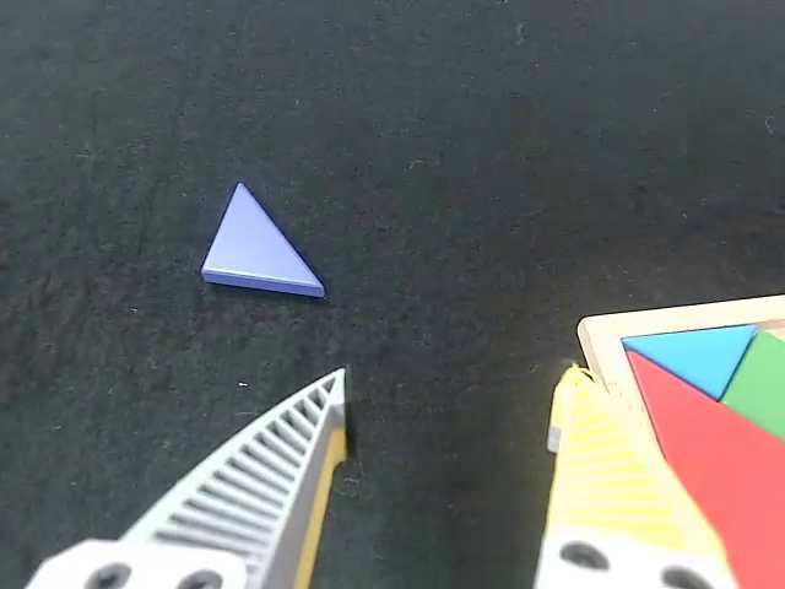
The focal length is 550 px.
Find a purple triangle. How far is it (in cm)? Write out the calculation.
Pixel: (256, 250)
Edge pixels: (225, 284), (285, 237)
Span in pixels = √((285 − 225)² + (284 − 237)²) = 76 px
Actual span ≈ 2.8 cm
Distance = focal length × actual span ÷ span in pixels = 550 × 2.8 ÷ 76 = 20.3 cm
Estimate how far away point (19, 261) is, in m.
0.220
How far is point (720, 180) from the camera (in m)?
0.228
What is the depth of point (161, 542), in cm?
7.9
